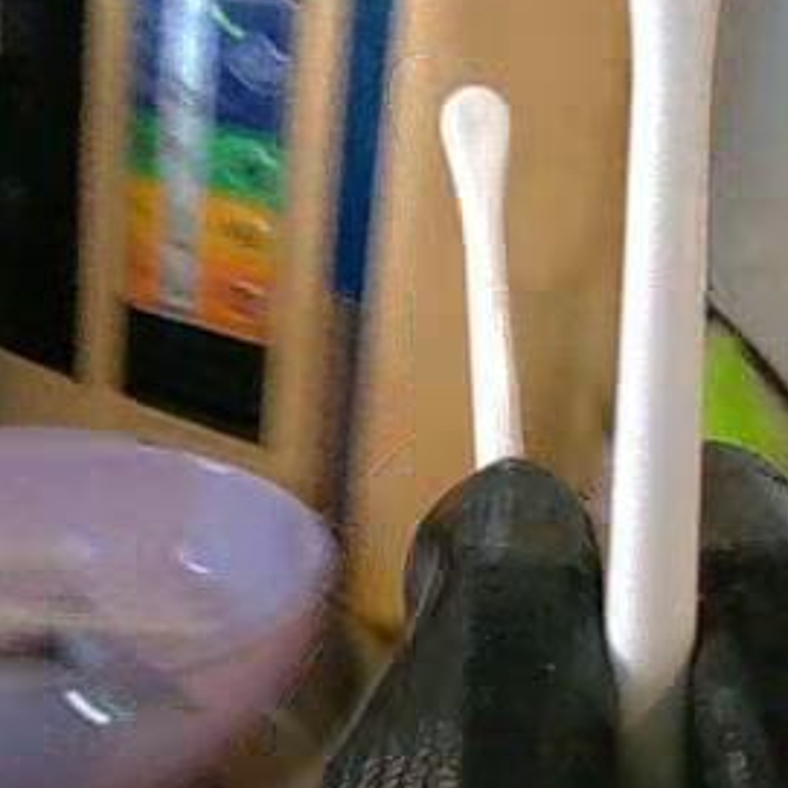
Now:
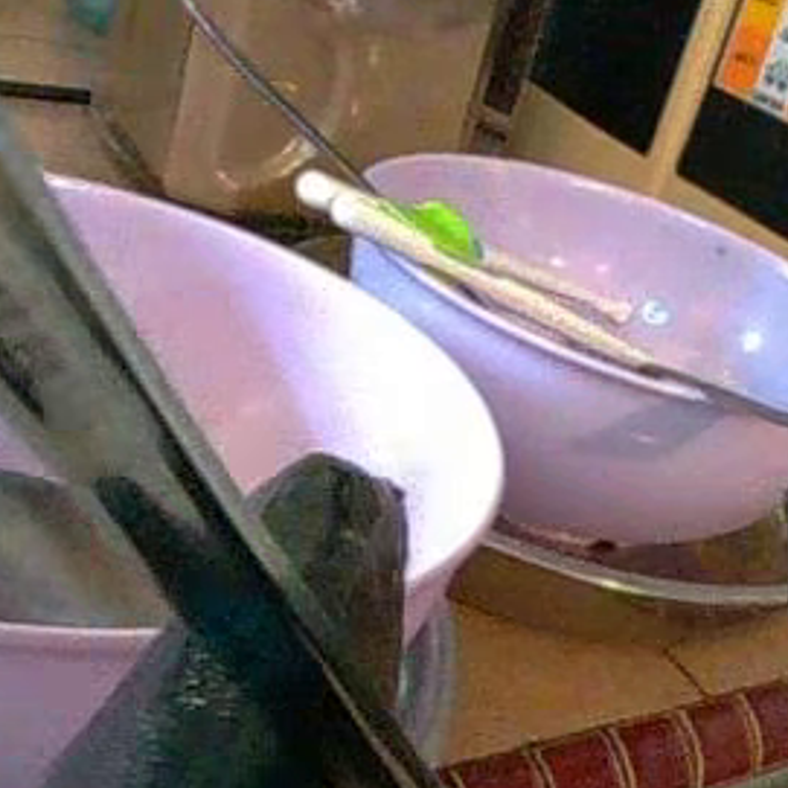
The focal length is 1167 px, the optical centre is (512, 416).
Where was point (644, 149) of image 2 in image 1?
[70, 373]
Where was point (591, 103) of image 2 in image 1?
[15, 336]
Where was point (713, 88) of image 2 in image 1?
[120, 302]
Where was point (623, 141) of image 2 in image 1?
[54, 368]
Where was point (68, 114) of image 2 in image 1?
out of view
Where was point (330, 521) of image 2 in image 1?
on the gripper
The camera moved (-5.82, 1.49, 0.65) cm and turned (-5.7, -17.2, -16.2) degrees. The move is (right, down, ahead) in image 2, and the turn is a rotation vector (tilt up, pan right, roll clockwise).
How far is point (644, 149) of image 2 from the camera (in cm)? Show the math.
Same point in image 1: (70, 373)
Lens distortion: small
With the camera's turn undone = (70, 373) rotated by (5.7, 17.2, 16.2) degrees = (476, 195)
Shift in x = 476 - 644 = -168 px
Pixels from centre = 476 - 512 = -36 px
Depth = (focal length × move right - pixels from centre × move ahead) / shift = (1167 × (-5.82) - (-36) × 0.65) / (-168) = (-6791.94 - (-23.4)) / (-168) = -6768.54 / (-168) = 40.3 cm
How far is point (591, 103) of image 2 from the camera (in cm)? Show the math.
Same point in image 1: (15, 336)
Lens distortion: small
With the camera's turn undone = (15, 336) rotated by (5.7, 17.2, 16.2) degrees = (438, 148)
Shift in x = 438 - 591 = -153 px
Pixels from centre = 438 - 512 = -74 px
Depth = (focal length × move right - pixels from centre × move ahead) / shift = (1167 × (-5.82) - (-74) × 0.65) / (-153) = (-6791.94 - (-48.1)) / (-153) = -6743.84 / (-153) = 44.1 cm
